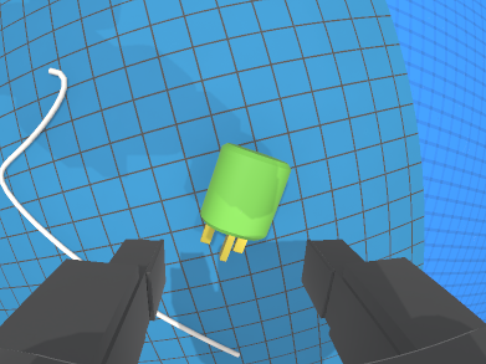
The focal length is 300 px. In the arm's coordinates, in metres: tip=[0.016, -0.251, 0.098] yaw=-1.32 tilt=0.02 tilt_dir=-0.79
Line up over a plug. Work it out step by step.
Plug: at (243, 197)
Spot straight below the gripper: (229, 228)
Offset right in the picture: about 0.006 m
Offset up in the picture: about 0.017 m
Picture right, in the arm's axes = (cos(yaw), sin(yaw)) = (cos(-1.32), sin(-1.32)) = (0.248, -0.969)
Picture up, in the arm's axes = (-sin(yaw), cos(yaw)) = (0.969, 0.248)
Move = offset right * picture right + offset up * picture up = 0.006 * (0.248, -0.969) + 0.017 * (0.969, 0.248) = (0.018, -0.002) m
New position = tip + move = (0.016, -0.251) + (0.018, -0.002) = (0.034, -0.253) m
Length of the move = sqrt(0.018^2 + (-0.002)^2) = 0.018 m
Lined up to begin with (within 0.02 m)? 0.018 < 0.02, so yes
